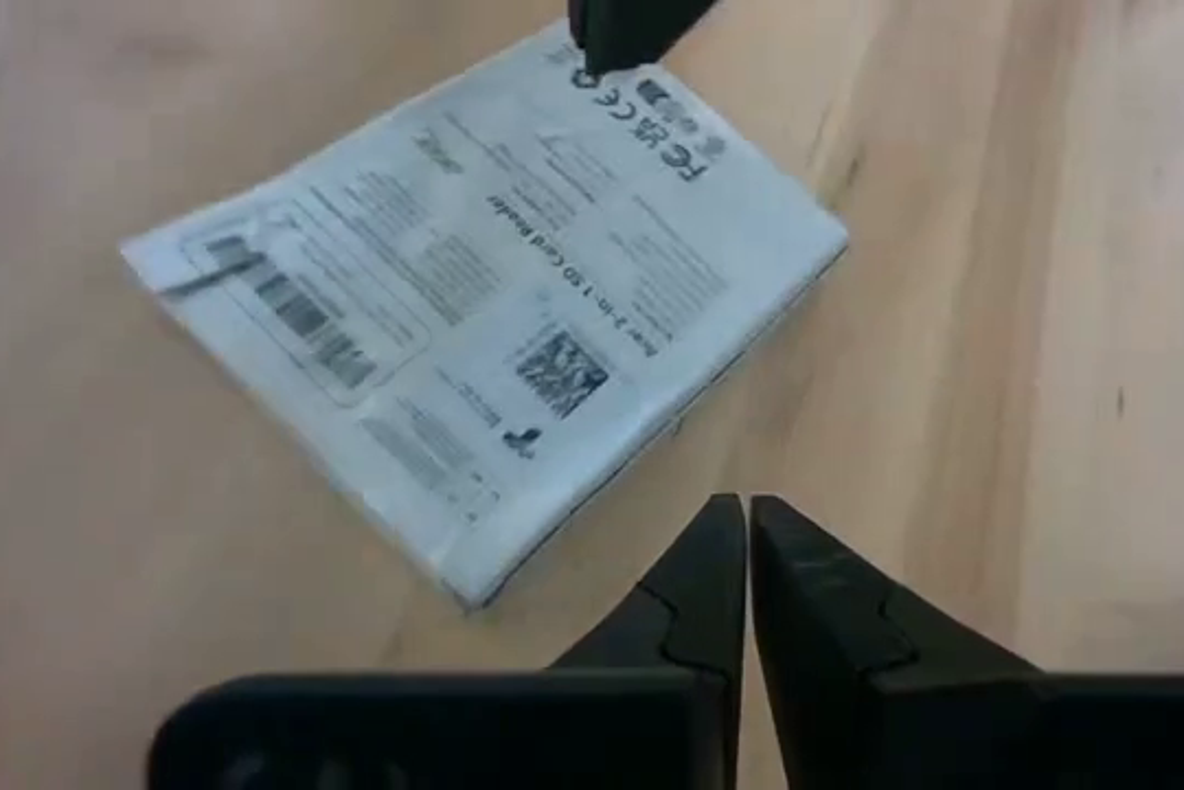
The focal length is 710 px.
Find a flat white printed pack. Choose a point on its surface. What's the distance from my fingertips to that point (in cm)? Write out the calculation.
Where the fingertips would meet: at (747, 526), depth: about 11.0 cm
Flat white printed pack: at (490, 297), depth: about 13.7 cm
Ahead = object depth - fingertip depth = 13.7 - 11.0 = 2.7 cm
Right of the fingertips: about -4.7 cm
Down from the fingertips: about -3.9 cm
Straight-line distance = sqrt(ahead^2 + right^2 + down^2) = sqrt(2.7^2 + (-4.7)^2 + (-3.9)^2) = 6.7 cm
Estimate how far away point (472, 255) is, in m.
0.139
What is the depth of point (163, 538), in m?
0.121
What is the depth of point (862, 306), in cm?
18.2
